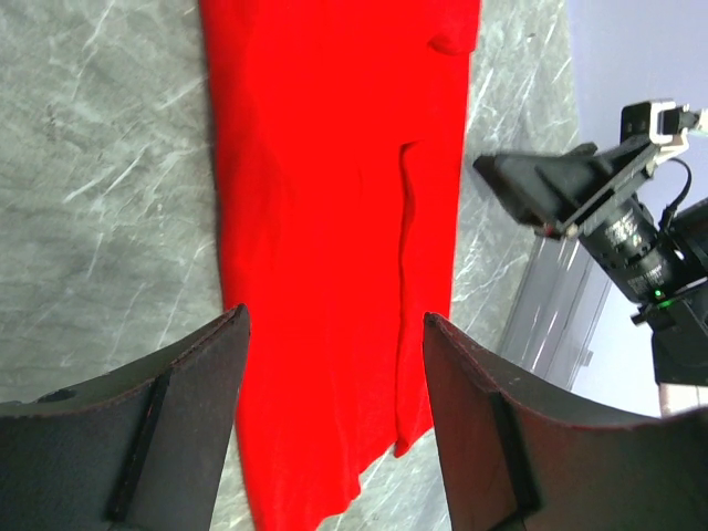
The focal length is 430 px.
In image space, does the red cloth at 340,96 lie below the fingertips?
No.
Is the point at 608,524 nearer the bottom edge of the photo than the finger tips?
Yes.
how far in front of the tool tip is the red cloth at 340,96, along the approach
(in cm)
Close to 15.7 cm.
